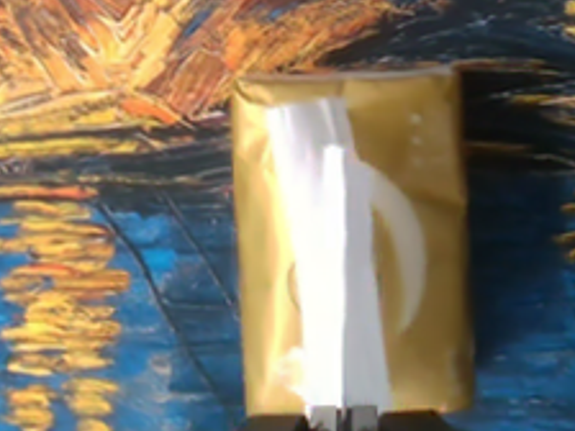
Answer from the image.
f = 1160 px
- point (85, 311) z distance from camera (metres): 0.515
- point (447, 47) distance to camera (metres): 0.476
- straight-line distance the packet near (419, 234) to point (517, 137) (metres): 0.075
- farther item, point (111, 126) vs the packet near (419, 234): point (111, 126)
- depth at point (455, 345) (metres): 0.442
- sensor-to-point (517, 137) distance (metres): 0.476
